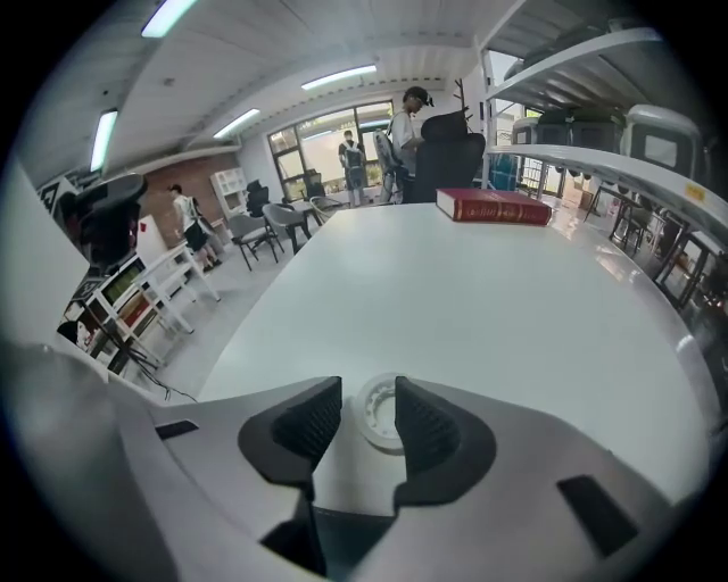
Q1. Find the red book and give the pixel.
A1. (493, 206)

